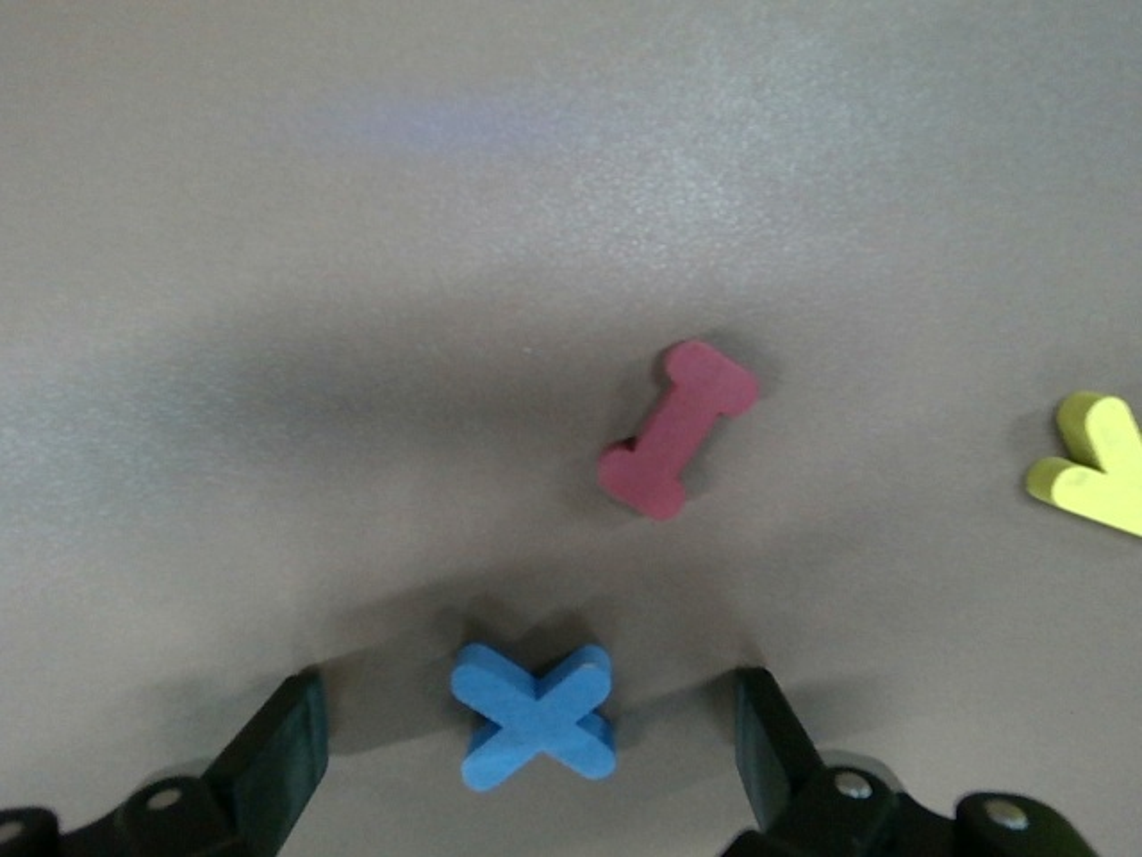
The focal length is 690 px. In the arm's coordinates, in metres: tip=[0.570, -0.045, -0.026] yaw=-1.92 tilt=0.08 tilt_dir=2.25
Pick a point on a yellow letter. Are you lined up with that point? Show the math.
Yellow letter: pixel (1092, 468)
Spot straight below the gripper: (529, 682)
Gap right in the image ≈ 0.108 m
Gap up in the image ≈ 0.057 m
Image right, in the arm's axes = (cos(yaw), sin(yaw)) = (cos(-1.92), sin(-1.92)) = (-0.342, -0.940)
Image up, in the arm's axes = (-sin(yaw), cos(yaw)) = (0.940, -0.342)
Move = gap right × image right + gap up × image up = 0.108 × (-0.342, -0.940) + 0.057 × (0.940, -0.342) = (0.017, -0.121) m
Goal = tip + move = (0.570, -0.045) + (0.017, -0.121) = (0.587, -0.166) m
Length of the move = √(0.017² + (-0.121)²) = 0.122 m
Lined up (within 0.02 m)? 0.122 ≥ 0.02, so no
